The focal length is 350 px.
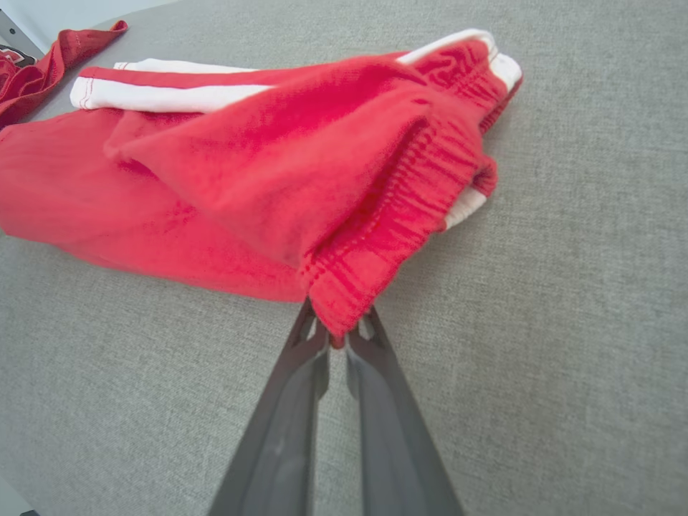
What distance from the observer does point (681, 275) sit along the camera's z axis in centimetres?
10.2

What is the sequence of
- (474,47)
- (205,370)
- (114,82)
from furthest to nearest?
(114,82) > (205,370) > (474,47)

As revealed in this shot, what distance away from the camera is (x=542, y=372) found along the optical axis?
103 millimetres

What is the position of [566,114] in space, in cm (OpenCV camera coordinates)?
(9.0, -5.8, 13.9)

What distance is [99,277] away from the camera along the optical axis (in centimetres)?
18.2

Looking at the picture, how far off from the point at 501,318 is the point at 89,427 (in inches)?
6.99

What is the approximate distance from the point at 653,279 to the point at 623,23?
135 mm

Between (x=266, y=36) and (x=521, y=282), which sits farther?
(x=266, y=36)

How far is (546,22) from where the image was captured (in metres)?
0.172

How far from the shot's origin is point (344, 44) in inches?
8.28

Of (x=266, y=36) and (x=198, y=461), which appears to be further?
(x=266, y=36)

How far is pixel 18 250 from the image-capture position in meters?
0.220

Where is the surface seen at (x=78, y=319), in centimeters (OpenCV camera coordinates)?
(-13.5, 3.2, 17.7)

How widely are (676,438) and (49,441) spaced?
0.787 feet

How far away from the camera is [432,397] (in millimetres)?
110

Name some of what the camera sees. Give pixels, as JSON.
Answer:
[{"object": "ribbed waistband", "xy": [339, 326]}]

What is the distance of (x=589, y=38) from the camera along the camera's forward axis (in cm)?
15.8

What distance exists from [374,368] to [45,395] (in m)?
0.188
